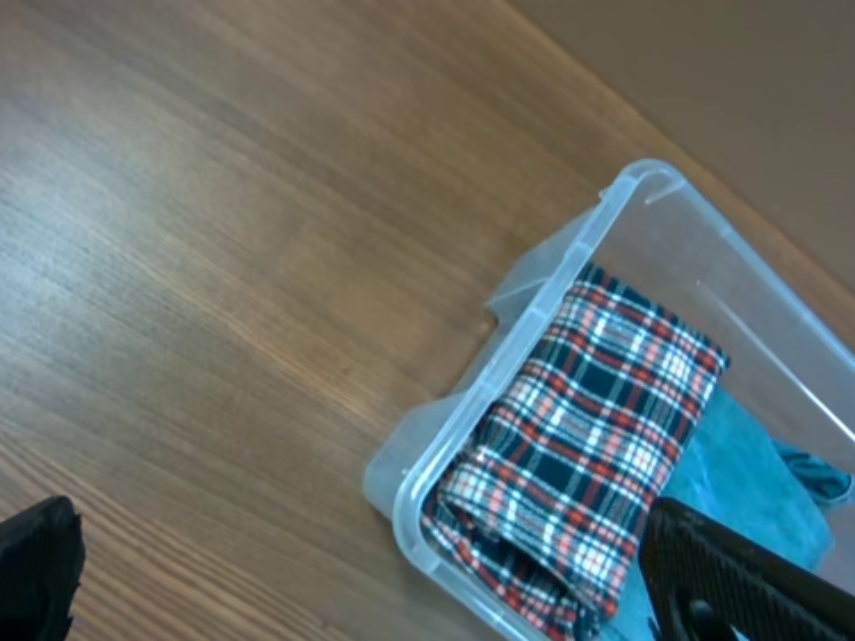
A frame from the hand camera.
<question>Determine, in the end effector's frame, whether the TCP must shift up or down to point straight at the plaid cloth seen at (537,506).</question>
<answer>down</answer>
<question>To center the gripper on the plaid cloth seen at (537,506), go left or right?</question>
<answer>right</answer>
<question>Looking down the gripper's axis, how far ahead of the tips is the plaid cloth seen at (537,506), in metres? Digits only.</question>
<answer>0.202</answer>
